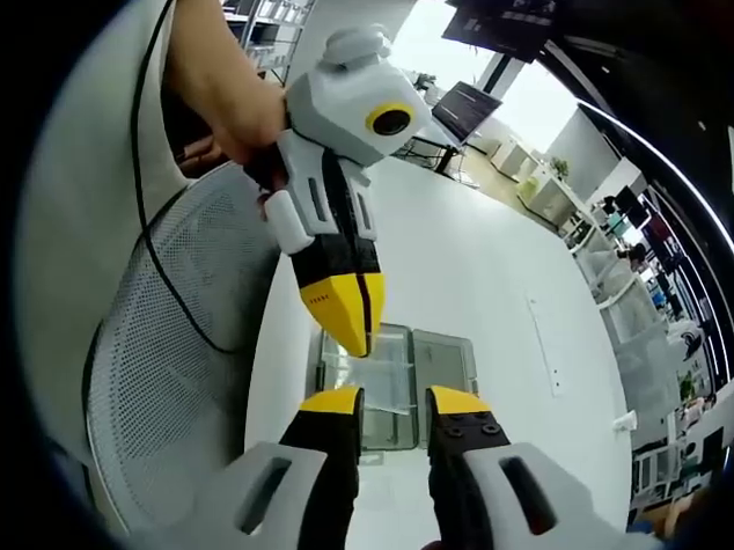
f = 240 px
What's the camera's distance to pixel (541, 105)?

Roughly 287 cm from the viewpoint.

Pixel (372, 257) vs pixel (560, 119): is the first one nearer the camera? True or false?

True.

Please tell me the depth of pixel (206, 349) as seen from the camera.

Approximately 23 cm.

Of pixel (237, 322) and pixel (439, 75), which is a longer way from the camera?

pixel (439, 75)

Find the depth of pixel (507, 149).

The camera is 365 cm from pixel (507, 149).

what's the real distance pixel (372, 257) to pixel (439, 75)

I get 435 cm.

